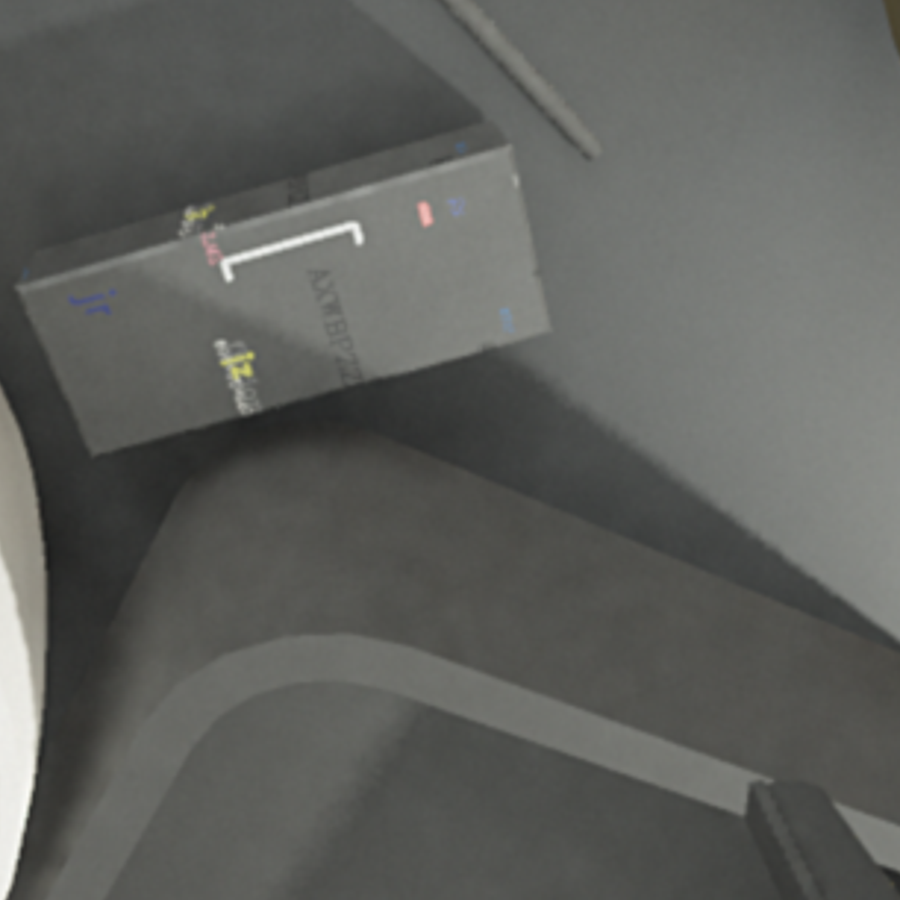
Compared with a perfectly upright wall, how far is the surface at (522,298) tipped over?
89 degrees
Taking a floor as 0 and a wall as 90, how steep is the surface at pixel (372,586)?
90 degrees
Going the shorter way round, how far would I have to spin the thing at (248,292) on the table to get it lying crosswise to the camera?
13 degrees
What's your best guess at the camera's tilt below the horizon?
59 degrees
